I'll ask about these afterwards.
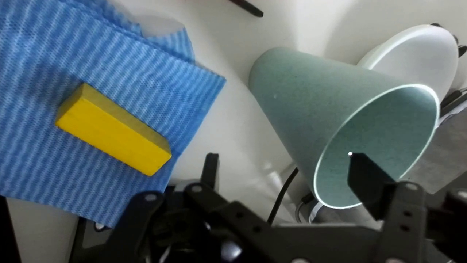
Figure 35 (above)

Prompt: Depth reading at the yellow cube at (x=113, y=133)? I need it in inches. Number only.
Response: 7.7

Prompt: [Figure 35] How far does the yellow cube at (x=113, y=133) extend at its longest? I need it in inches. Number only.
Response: 3.3

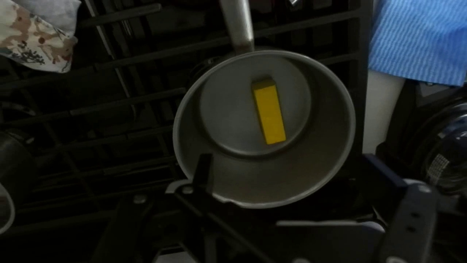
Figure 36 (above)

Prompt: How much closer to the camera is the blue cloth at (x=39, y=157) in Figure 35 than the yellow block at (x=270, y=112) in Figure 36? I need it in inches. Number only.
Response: 5.1

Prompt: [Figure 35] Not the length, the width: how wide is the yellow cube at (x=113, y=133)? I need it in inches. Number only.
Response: 1.4

